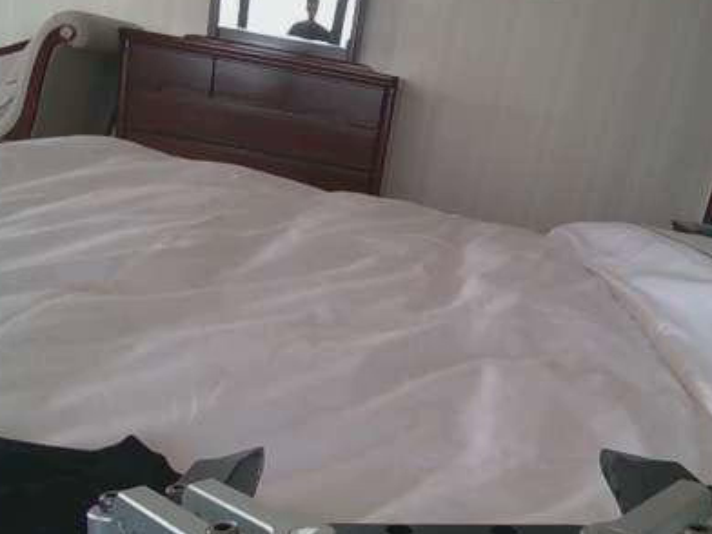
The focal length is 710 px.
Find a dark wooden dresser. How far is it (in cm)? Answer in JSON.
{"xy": [296, 117], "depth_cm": 294.2}
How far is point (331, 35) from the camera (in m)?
3.272
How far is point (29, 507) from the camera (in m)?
0.371
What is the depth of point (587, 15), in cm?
322.5
